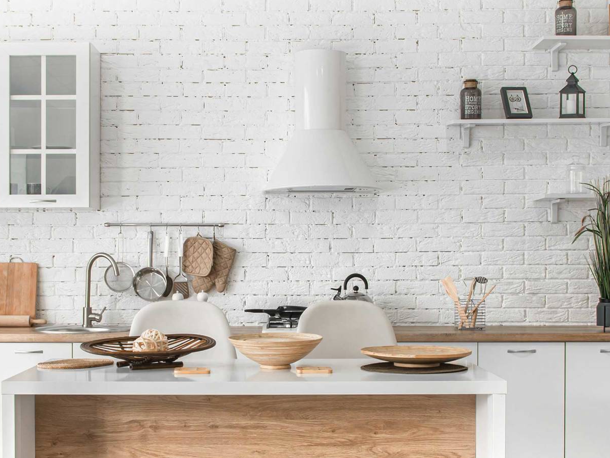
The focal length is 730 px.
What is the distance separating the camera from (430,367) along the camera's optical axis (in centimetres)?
215

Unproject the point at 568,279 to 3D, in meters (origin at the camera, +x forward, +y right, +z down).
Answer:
(3.97, 1.38, 0.26)

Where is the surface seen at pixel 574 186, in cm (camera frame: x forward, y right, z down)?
(386, 138, -22)

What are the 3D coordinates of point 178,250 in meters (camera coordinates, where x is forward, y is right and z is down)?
(3.88, -0.68, 0.12)

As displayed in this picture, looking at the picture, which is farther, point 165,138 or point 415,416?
point 165,138

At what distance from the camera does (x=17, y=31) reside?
3822 mm

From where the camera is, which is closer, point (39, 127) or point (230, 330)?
point (230, 330)

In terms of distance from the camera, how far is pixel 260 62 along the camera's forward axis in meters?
3.89

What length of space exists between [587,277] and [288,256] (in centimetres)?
158

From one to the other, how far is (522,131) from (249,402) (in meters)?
2.45

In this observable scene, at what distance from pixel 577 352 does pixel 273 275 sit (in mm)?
1508

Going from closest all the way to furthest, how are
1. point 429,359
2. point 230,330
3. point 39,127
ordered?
point 429,359
point 230,330
point 39,127

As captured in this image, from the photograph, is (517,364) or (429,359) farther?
(517,364)

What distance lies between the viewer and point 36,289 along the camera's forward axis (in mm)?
3813

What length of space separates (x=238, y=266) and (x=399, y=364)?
1799 mm

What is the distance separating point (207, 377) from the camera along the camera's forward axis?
204 centimetres

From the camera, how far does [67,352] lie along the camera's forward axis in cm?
338

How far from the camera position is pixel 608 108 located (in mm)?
3996

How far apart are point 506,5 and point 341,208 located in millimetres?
1394

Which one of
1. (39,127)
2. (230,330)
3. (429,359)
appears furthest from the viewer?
(39,127)

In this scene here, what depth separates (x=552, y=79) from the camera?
13.1 feet

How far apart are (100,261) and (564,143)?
2.55 m

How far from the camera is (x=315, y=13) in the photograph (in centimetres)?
391
